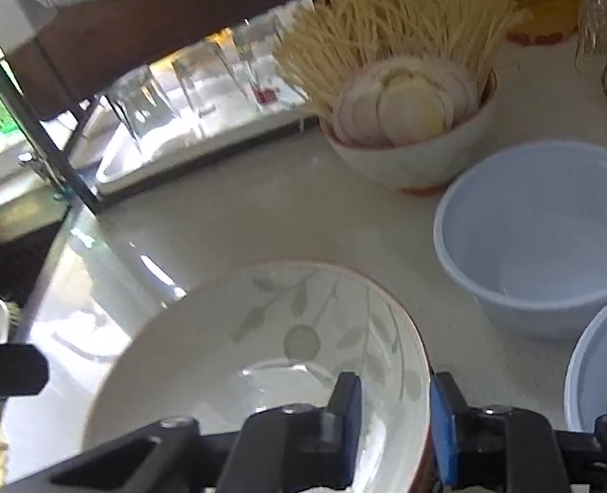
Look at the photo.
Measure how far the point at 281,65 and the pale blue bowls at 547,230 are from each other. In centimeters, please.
About 21.0 cm.
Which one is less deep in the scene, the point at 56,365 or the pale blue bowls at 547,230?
The pale blue bowls at 547,230.
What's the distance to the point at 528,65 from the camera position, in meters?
About 0.426 m.
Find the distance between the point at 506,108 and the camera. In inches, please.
About 15.5 in.
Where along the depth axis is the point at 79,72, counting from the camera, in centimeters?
About 51.6 cm.
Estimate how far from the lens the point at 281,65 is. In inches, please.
About 14.6 in.
